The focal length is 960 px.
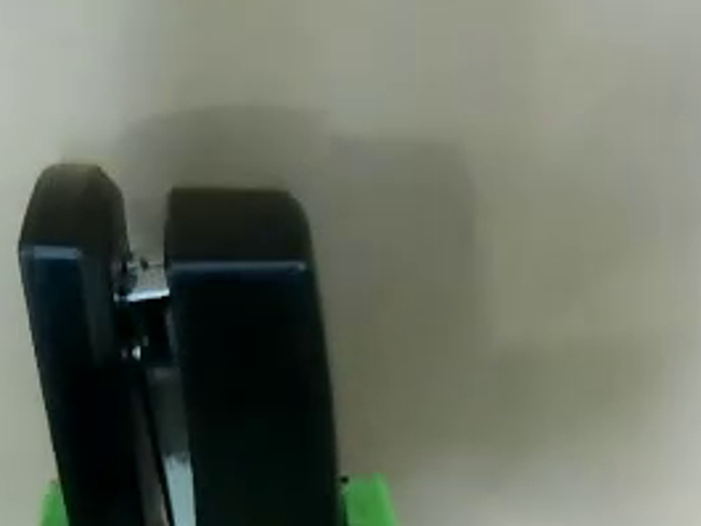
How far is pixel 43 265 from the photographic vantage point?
0.105 m

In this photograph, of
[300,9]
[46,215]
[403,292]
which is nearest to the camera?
[46,215]

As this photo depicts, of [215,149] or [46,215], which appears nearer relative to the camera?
[46,215]

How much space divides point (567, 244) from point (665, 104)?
27 mm

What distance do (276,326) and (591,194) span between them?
0.193 feet

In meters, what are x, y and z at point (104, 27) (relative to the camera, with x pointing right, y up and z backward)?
(-0.034, 0.034, -0.130)

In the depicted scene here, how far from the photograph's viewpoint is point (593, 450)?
167 millimetres

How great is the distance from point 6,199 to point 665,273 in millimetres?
105

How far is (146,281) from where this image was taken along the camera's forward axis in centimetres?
11.4

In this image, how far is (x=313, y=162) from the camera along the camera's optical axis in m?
0.141

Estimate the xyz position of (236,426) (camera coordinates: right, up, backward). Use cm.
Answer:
(-1.4, -2.0, -11.6)

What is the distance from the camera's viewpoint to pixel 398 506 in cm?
17.1

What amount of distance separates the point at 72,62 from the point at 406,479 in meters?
0.091

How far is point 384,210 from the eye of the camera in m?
0.145

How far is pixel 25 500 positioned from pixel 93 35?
8.9cm

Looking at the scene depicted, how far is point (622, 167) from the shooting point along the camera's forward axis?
14.3cm

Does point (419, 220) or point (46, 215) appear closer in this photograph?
point (46, 215)

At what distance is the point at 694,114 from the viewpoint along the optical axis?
0.140 metres

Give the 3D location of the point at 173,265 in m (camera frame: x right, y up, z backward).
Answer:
(-0.020, 0.000, -0.110)

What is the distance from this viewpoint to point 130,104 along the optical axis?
136 millimetres

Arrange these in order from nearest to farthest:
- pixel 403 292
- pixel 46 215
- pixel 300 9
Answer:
pixel 46 215
pixel 300 9
pixel 403 292

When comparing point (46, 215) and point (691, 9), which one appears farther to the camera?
point (691, 9)
